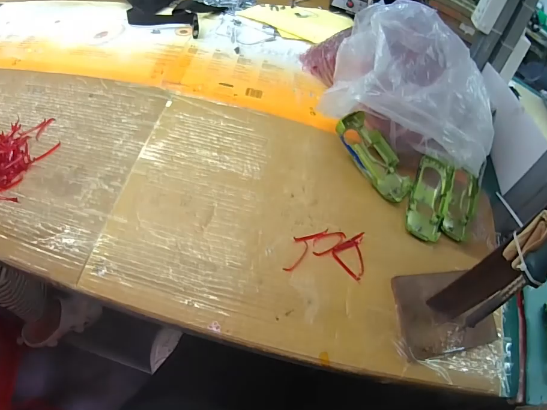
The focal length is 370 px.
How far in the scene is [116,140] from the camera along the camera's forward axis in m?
0.444

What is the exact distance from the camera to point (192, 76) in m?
0.541

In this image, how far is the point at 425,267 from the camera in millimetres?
435

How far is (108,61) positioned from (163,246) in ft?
1.174

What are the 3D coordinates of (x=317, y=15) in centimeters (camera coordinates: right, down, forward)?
(11.5, -42.9, 75.8)

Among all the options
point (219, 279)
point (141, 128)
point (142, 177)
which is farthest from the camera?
point (141, 128)

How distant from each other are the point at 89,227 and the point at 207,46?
38.7 cm

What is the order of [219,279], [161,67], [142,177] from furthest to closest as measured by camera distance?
[161,67]
[142,177]
[219,279]

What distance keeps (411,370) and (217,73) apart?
0.493m

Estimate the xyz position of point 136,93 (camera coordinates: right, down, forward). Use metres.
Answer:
(-0.194, -0.168, 0.498)

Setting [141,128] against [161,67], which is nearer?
[141,128]

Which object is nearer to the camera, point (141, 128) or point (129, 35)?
point (141, 128)

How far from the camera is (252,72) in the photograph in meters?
0.573

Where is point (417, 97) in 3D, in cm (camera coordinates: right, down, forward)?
(13.4, -9.8, 31.1)

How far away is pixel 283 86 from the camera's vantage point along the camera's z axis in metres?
0.568

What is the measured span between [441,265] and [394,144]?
17.0 cm

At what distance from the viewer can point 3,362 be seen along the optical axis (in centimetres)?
77.7

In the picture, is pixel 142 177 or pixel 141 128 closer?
pixel 142 177

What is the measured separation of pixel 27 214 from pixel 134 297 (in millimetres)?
171

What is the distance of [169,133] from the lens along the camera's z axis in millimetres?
465

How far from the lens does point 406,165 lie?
0.517 m

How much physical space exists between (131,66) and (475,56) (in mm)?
669

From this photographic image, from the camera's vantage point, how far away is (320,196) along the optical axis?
46.1cm
